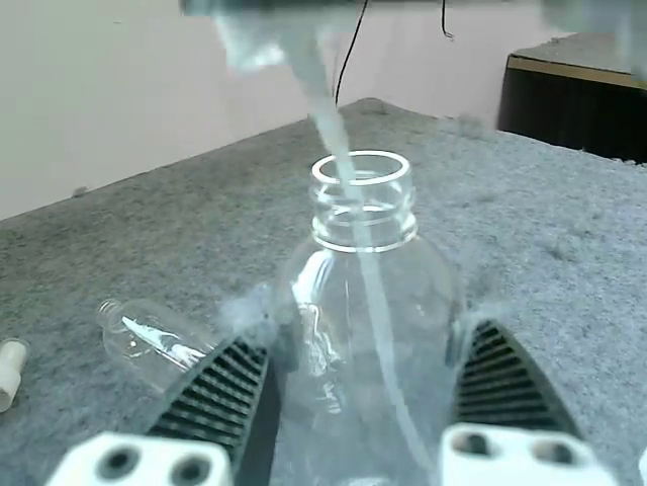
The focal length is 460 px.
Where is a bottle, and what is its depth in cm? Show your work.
Location: (147, 336)
Endpoints: (128, 365), (170, 308)
Size in pixels = √((170 - 128)² + (365 - 308)²) = 71 px
Actual size ≈ 5.0 cm
Depth = focal length · actual size / size in pixels = 460 · 5.0 / 71 = 32.4 cm
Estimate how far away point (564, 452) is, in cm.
7.6
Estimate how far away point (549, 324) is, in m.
0.309
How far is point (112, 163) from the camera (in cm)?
47.3
